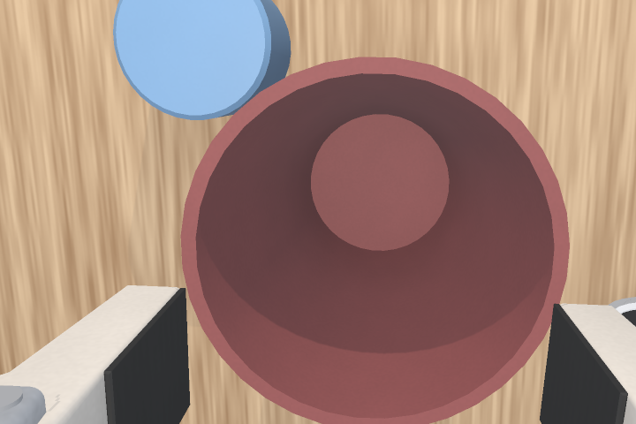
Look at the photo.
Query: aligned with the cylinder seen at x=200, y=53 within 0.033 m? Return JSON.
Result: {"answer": false}
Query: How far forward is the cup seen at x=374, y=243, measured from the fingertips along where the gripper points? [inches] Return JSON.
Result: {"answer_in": 4}
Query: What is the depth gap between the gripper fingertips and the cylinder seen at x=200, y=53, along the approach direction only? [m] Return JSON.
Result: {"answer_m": 0.07}
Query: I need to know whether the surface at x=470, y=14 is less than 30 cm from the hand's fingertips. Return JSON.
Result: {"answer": true}
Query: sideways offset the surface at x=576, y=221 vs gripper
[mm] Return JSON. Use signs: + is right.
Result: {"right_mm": 72}
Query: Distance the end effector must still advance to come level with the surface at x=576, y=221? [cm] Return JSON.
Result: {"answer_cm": 11}
